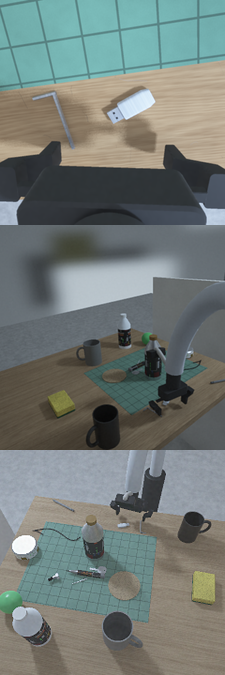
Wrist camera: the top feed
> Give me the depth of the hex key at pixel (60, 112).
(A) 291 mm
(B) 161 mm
B
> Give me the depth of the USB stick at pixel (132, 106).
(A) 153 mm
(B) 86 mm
A
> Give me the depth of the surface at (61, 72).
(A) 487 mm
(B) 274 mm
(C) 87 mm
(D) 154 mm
D
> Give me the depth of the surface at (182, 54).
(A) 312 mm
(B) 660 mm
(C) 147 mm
C
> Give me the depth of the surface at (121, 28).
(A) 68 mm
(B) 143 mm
B
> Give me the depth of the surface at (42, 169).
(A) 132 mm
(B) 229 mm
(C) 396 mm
A
